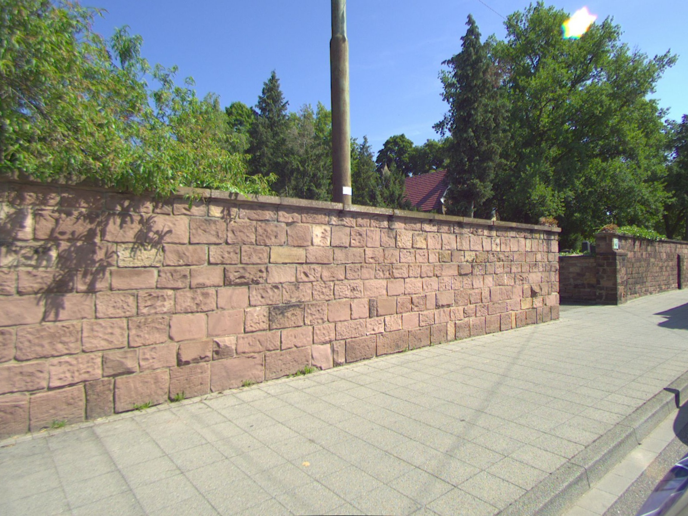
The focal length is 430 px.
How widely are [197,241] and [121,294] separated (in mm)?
807

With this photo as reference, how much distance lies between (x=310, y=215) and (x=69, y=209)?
2407mm

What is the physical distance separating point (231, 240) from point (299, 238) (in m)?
0.83

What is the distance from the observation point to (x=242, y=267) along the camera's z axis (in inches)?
174

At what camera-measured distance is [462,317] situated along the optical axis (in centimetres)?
696

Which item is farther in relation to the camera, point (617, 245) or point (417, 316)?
point (617, 245)

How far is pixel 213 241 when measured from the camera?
4.25 m

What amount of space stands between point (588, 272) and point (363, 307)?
35.7 ft

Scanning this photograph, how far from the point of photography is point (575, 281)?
1376 cm

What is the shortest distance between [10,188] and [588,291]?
1459cm

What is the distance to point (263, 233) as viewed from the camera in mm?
4626

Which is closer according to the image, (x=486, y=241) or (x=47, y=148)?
(x=47, y=148)

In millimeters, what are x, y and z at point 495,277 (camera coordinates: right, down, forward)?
(2706, 333, 7618)

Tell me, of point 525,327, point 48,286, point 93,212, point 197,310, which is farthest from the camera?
point 525,327

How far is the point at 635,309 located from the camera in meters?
11.2

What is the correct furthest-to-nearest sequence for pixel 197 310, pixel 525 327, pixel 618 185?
pixel 618 185
pixel 525 327
pixel 197 310

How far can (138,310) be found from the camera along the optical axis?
379cm

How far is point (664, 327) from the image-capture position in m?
8.31

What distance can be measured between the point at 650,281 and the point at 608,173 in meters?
16.3

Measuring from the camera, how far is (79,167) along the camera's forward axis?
3.42 m

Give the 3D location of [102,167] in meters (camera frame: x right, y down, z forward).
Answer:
(-1.91, -0.69, 3.38)

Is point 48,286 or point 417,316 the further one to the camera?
point 417,316

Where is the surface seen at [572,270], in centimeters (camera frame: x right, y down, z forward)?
(740, 40, 1381)
